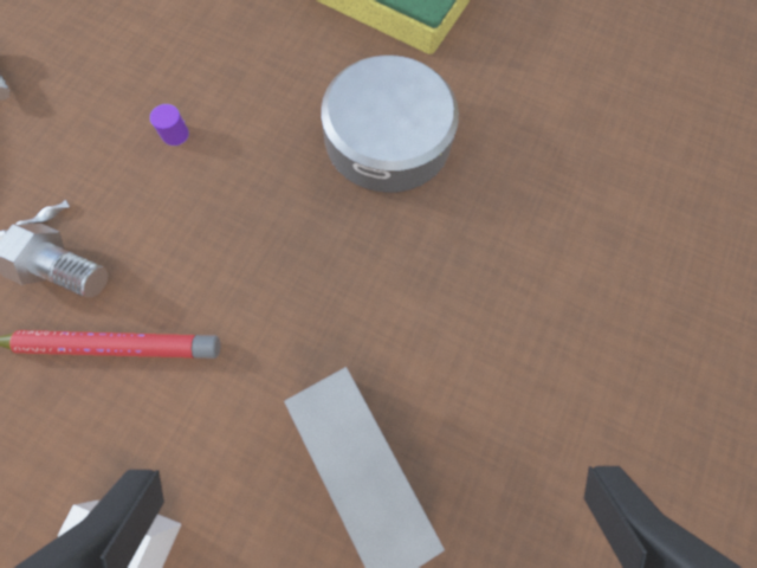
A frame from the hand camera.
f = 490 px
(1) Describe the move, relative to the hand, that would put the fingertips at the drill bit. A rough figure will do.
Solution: Left 0.20 meters; up 0.03 meters; forward 0.20 meters
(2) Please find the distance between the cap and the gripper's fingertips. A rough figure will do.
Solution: 0.27 meters
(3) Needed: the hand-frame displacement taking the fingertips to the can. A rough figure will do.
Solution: Right 0.01 meters; up 0.09 meters; forward 0.21 meters
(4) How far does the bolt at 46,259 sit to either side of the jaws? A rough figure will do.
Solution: Left 0.18 meters
